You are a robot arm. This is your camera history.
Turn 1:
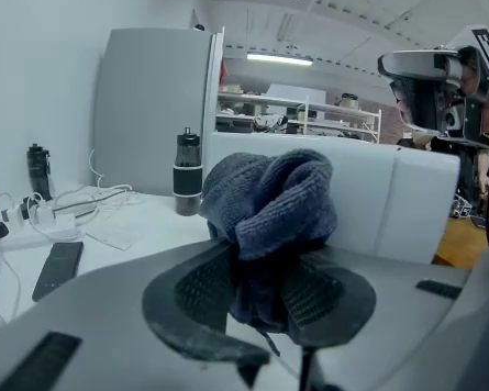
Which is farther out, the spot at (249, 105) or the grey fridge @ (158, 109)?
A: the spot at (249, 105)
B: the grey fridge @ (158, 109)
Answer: A
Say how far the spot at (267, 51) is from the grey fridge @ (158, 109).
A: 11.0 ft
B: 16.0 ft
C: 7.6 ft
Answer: A
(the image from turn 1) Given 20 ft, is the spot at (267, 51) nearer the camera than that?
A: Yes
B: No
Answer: A
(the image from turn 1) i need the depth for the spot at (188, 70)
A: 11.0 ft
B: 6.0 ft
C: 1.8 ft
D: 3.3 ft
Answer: C
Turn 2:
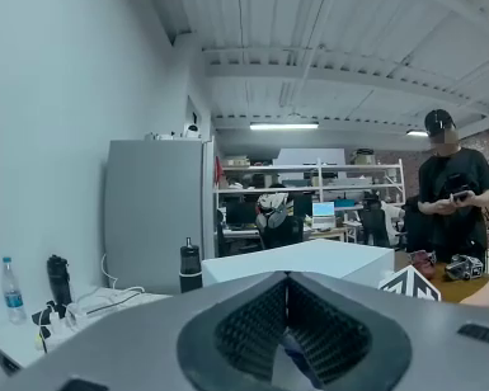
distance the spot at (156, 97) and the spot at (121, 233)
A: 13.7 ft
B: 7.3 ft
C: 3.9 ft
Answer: C
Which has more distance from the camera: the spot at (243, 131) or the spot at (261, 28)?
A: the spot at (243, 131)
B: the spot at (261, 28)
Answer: A
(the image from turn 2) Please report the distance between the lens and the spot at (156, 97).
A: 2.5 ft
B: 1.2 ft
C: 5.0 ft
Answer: C
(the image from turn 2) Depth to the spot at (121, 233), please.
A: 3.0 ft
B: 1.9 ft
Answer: A
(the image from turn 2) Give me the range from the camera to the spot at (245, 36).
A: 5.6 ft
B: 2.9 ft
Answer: A
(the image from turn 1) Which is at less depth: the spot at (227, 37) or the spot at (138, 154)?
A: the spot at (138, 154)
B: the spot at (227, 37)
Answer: A
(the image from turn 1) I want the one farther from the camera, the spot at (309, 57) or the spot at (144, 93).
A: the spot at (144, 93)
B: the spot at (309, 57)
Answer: B
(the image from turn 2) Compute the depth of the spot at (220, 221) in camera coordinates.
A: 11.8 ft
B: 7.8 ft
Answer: B
